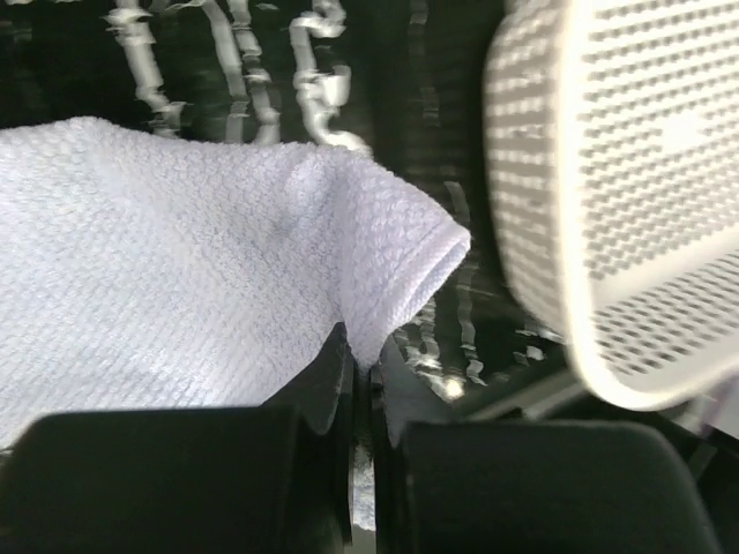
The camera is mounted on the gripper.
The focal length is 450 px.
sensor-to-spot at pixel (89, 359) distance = 16.6 cm
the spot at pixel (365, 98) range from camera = 22.3 cm
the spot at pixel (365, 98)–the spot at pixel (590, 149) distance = 14.8 cm
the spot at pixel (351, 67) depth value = 21.6 cm
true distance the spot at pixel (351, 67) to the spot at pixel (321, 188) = 10.3 cm
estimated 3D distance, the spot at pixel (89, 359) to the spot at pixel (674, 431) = 35.1 cm
